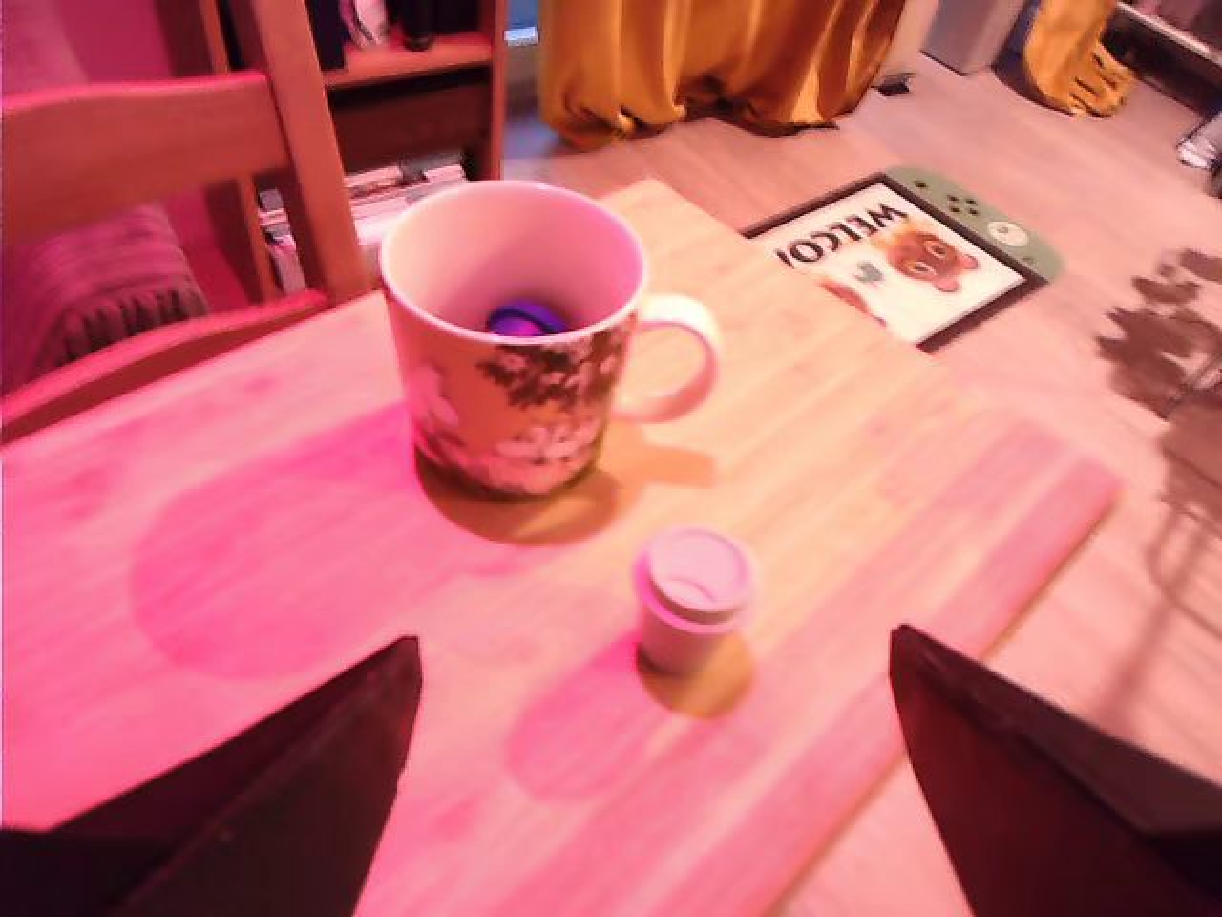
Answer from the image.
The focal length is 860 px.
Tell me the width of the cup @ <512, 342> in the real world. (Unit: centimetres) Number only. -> 9.4
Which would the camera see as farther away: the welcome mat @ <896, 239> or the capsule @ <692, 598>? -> welcome mat
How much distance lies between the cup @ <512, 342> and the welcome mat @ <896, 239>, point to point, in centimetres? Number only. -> 167.8
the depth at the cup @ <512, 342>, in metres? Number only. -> 0.237
